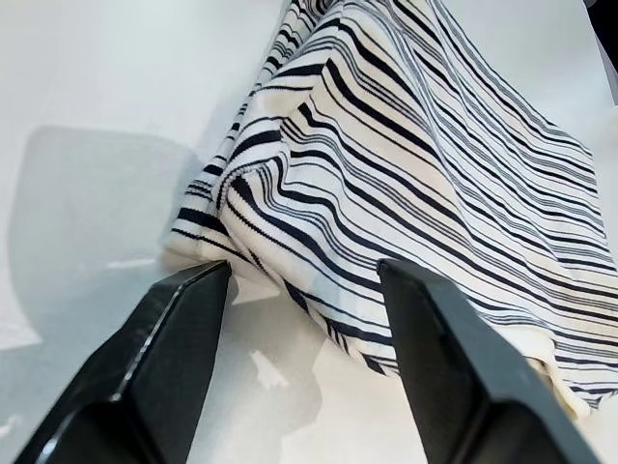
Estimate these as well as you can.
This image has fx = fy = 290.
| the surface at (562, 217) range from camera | 10.2in |
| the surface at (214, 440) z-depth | 3.6in |
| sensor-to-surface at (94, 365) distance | 2.2in |
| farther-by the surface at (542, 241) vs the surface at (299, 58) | 4.3in |
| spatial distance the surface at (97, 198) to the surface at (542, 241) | 11.3in |
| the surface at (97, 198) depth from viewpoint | 3.7in |
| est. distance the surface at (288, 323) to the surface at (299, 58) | 4.2in |
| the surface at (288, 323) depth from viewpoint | 4.4in |
